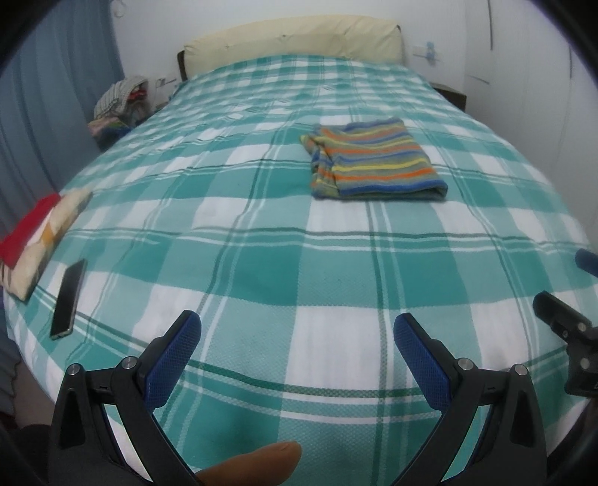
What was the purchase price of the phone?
Cannot tell from the photo.
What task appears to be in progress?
The gripper appears to be handling or folding a striped cloth on a bed.
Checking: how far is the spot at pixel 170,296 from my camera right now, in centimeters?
~21.7 cm
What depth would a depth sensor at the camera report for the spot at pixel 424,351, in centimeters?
~7.2 cm
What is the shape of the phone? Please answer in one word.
Rectangular
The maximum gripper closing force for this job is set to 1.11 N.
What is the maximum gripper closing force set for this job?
The maximum gripper closing force is set to 1.11 N.
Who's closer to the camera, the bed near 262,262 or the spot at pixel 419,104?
the bed near 262,262
